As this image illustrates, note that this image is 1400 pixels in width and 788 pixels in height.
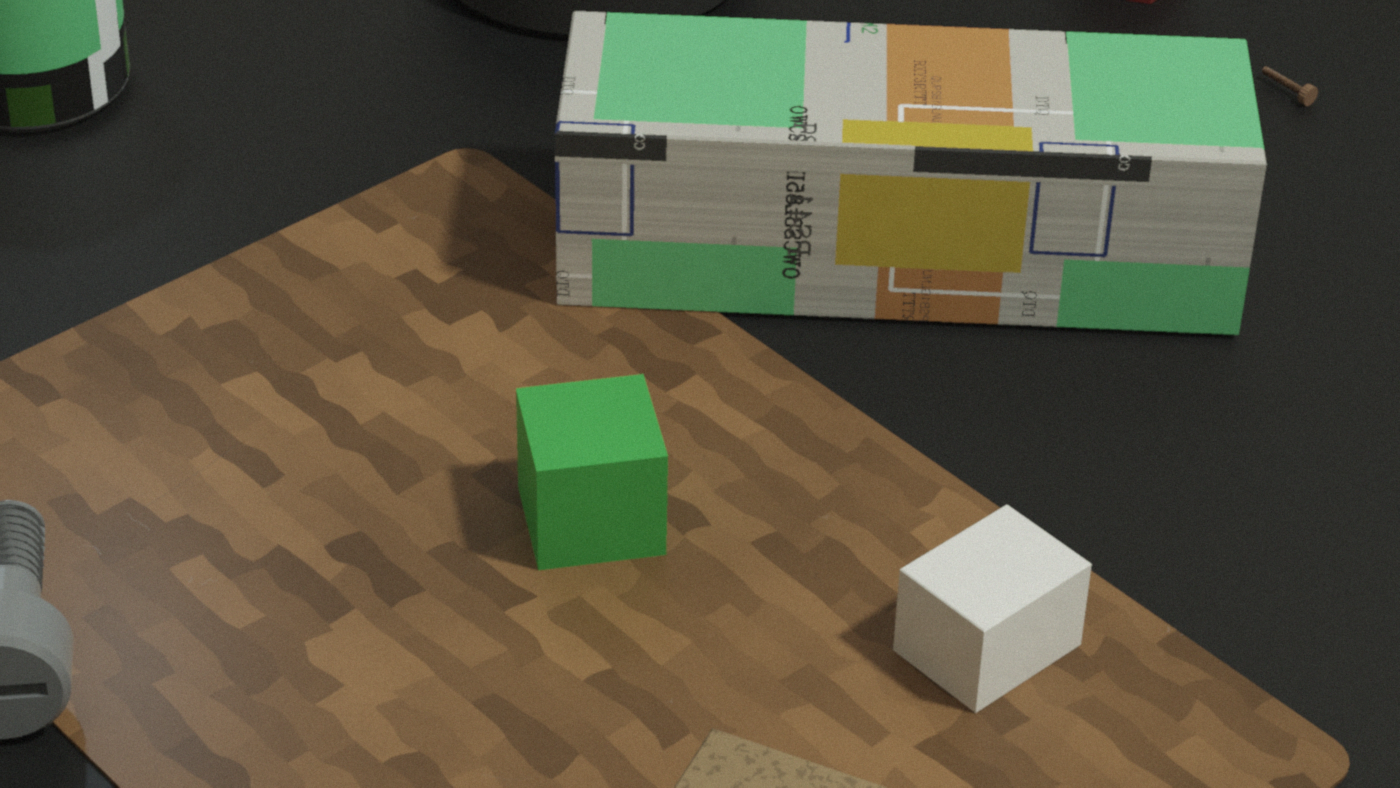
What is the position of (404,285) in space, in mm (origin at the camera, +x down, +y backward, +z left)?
(-34, -984, 94)

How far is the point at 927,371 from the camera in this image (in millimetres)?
958

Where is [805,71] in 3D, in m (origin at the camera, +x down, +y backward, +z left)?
(-0.100, -0.964, -0.033)

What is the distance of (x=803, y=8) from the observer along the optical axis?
111.9cm

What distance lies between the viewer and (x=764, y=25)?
0.98 metres

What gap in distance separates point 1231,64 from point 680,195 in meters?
0.18

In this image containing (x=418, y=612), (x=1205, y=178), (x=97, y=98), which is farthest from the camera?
(x=97, y=98)

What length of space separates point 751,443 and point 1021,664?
0.12 m

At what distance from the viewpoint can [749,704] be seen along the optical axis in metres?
0.84

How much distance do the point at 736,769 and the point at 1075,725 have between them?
0.14m

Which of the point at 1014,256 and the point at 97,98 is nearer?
the point at 1014,256

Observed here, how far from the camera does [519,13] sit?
43.11 inches

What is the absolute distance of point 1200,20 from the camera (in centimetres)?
111.8

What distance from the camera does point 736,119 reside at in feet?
3.09

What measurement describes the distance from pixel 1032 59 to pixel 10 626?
36.7 centimetres

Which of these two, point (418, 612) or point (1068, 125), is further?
point (1068, 125)

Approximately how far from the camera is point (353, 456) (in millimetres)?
919
